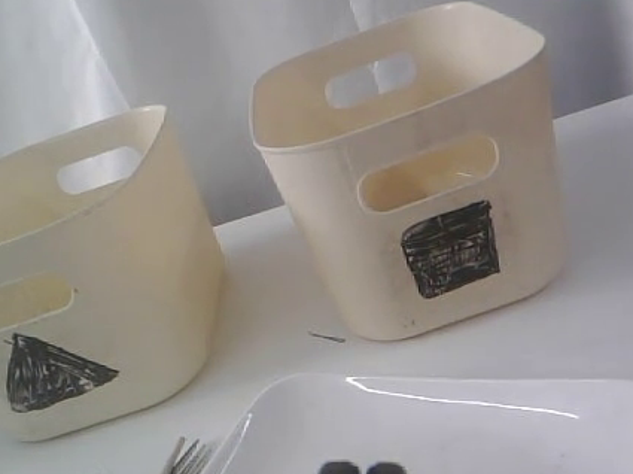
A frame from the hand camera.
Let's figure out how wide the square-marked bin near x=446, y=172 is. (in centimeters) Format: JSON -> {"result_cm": 13.6}
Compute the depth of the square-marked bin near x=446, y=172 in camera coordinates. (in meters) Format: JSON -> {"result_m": 0.557}
